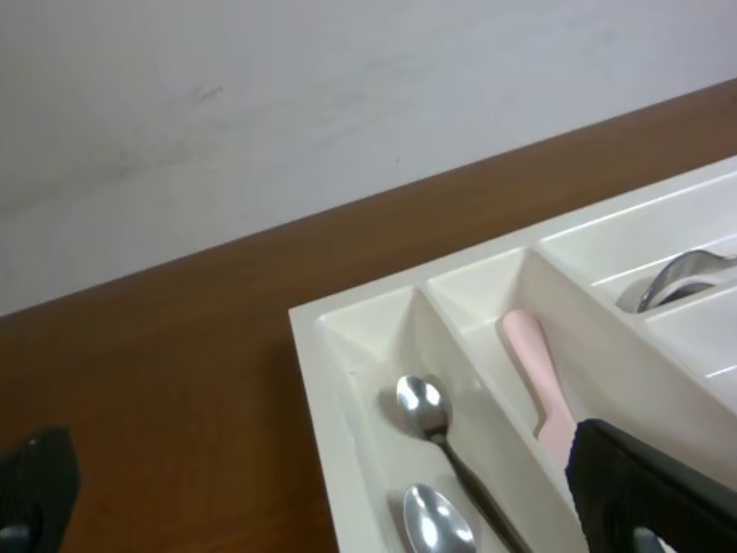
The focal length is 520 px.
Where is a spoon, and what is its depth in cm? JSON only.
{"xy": [430, 520], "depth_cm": 23.9}
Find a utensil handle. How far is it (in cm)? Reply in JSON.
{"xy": [470, 480], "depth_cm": 27.2}
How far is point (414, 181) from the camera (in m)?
0.625
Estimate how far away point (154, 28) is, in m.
0.516
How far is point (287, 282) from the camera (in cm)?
50.4
